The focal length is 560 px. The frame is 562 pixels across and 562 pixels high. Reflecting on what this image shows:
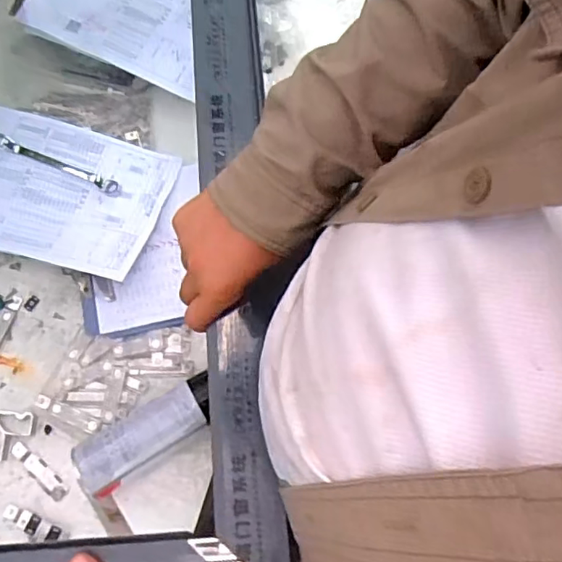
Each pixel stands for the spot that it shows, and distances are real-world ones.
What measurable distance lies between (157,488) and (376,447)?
502mm

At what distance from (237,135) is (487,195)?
0.987 ft

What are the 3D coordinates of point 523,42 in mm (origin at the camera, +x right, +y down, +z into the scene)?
(112, -111, 259)

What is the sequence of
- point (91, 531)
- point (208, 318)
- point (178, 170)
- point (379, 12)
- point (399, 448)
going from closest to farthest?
1. point (399, 448)
2. point (379, 12)
3. point (208, 318)
4. point (91, 531)
5. point (178, 170)

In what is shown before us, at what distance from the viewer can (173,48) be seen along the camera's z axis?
0.75 metres

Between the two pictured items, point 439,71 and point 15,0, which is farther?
point 15,0

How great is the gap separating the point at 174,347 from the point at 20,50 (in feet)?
1.66

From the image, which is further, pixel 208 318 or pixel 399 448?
pixel 208 318

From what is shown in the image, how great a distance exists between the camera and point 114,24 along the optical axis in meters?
0.74

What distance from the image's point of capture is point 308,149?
374 mm

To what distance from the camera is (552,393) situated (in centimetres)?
20.1

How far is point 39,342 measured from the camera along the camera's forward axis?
714 mm

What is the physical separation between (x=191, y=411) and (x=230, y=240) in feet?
0.99

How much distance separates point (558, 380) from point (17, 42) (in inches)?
33.77

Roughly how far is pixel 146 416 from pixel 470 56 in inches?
19.89

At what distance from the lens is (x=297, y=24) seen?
31.59 inches

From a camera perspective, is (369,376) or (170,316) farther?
(170,316)

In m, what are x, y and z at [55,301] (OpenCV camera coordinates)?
(-0.299, 0.027, 0.725)

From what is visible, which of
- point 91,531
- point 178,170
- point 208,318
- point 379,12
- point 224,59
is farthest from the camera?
point 178,170

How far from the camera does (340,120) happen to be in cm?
36.9

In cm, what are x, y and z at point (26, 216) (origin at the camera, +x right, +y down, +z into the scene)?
(-33.6, -8.5, 70.9)

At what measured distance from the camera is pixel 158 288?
722 mm

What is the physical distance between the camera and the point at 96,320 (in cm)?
70.9
